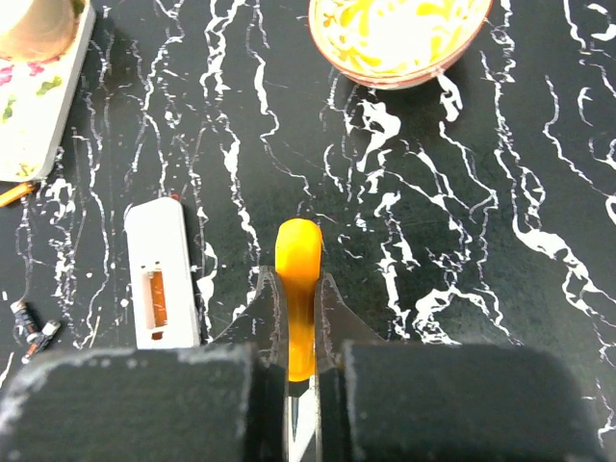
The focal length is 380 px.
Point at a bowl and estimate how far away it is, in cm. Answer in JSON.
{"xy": [399, 43], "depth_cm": 27.9}
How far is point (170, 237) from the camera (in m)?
0.30
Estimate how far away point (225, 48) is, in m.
0.34
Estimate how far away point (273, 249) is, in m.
0.29
